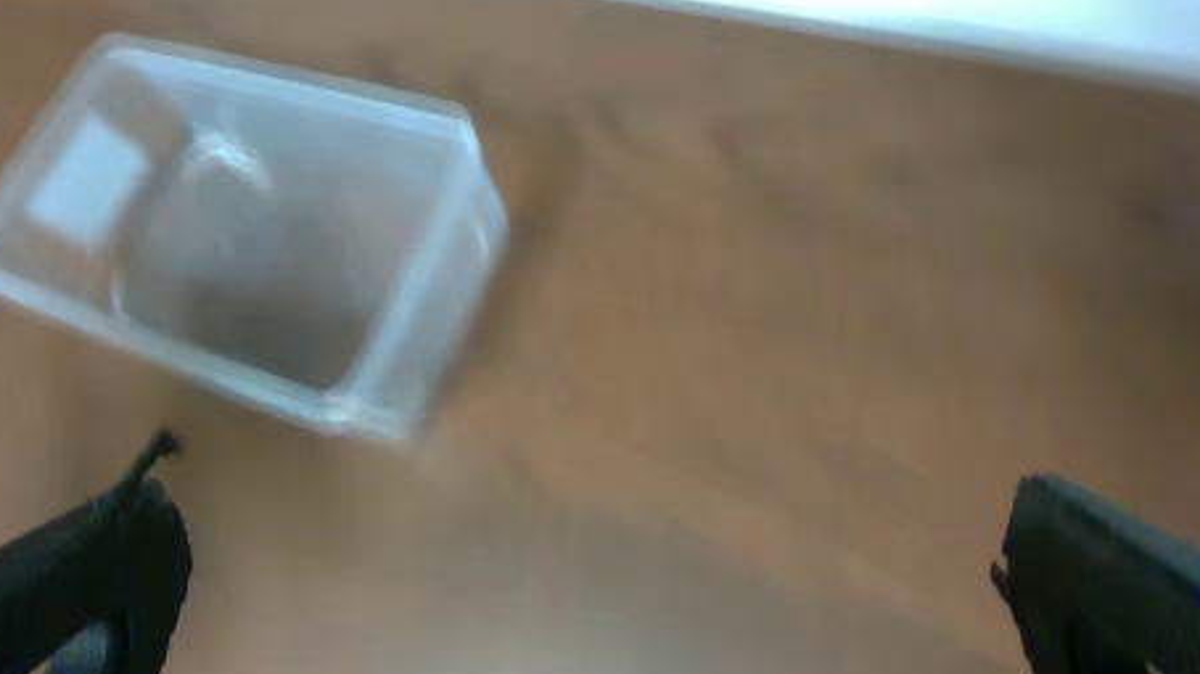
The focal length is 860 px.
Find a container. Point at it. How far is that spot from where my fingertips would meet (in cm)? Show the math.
Where the fingertips would meet: at (584, 549), depth ≈ 9.5 cm
Container: at (244, 215), depth ≈ 63.5 cm
Ahead = object depth − fingertip depth = 63.5 − 9.5 = 54.0 cm
Right of the fingertips ≈ -25.4 cm
Down from the fingertips ≈ -4.8 cm
Straight-line distance = √(ahead² + right² + down²) = √(54.0² + (-25.4)² + (-4.8)²) = 59.9 cm
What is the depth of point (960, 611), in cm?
41.4
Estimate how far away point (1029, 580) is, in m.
0.091
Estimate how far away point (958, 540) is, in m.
0.428
